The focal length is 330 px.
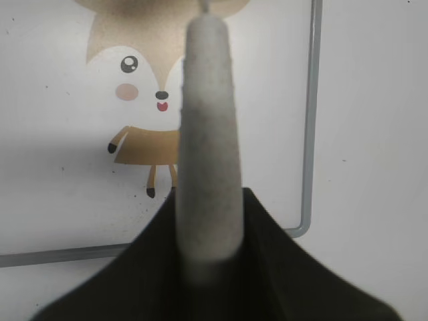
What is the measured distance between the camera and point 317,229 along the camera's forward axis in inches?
10.34

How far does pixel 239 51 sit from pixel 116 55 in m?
0.080

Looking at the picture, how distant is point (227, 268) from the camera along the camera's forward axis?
0.084 meters

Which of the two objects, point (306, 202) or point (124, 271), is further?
point (306, 202)

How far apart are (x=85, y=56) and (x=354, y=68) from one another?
0.608ft

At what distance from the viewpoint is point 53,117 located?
204mm

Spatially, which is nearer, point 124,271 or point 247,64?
point 124,271

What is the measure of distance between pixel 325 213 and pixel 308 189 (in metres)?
0.029

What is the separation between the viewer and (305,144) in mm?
243

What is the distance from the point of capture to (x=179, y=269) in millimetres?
92

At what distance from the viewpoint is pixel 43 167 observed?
0.683ft

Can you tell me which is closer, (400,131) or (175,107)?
(175,107)

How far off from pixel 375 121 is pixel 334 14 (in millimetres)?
87

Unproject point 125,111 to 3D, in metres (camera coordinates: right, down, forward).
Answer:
(-0.058, -0.024, 0.212)

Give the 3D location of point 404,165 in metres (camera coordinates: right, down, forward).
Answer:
(0.153, 0.014, 0.267)

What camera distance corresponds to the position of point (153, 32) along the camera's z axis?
0.679 ft

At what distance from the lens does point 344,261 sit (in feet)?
0.898
